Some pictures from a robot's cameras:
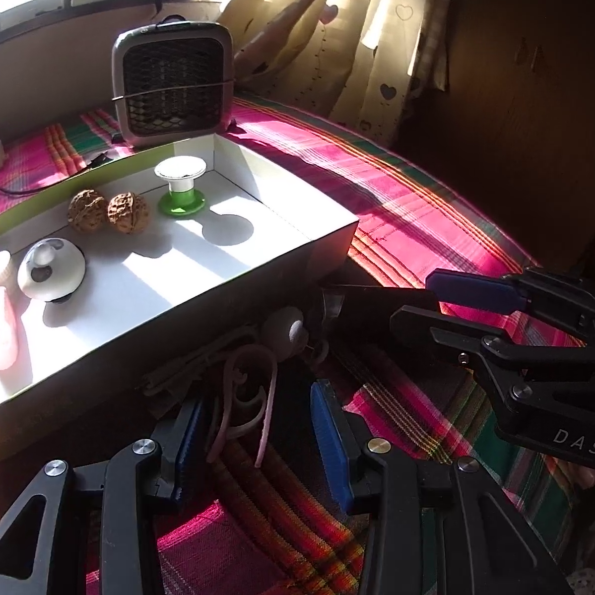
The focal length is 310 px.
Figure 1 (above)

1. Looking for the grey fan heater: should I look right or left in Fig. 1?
left
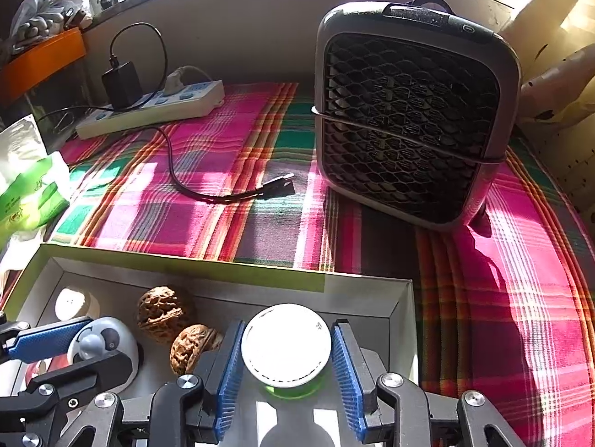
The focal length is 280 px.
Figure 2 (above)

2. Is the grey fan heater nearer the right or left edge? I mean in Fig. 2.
right
